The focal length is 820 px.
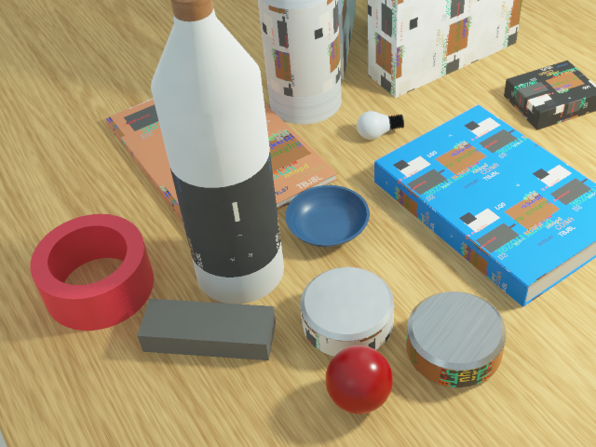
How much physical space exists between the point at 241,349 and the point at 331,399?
0.323 feet

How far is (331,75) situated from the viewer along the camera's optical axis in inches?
37.09

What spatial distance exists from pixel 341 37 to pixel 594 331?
1.497ft

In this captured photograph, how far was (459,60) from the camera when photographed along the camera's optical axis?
1.02 meters

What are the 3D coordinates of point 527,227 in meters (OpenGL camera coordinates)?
(0.222, -0.004, -0.794)

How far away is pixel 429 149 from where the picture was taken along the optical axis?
88.2 cm

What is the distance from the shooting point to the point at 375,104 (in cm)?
99.0

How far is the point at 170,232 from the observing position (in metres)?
0.86

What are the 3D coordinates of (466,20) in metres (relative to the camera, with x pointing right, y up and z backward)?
(0.201, 0.243, -0.979)

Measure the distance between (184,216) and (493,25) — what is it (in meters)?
0.50

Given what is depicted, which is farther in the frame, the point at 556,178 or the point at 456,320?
the point at 556,178

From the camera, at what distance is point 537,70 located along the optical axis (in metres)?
0.97

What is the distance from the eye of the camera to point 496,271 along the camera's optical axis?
775mm

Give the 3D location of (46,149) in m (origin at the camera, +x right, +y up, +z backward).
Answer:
(-0.299, 0.088, -0.974)

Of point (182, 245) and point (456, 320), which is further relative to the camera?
point (182, 245)

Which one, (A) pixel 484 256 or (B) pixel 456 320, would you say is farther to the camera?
(A) pixel 484 256

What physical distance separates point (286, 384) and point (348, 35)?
514 millimetres

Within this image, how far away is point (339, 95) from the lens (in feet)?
3.21

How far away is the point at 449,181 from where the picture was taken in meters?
0.85

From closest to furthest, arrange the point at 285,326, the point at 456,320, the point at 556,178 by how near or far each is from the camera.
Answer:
the point at 456,320
the point at 285,326
the point at 556,178

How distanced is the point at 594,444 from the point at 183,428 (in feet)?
1.11

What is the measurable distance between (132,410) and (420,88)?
1.735 feet

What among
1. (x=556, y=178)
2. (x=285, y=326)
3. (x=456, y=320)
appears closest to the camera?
(x=456, y=320)
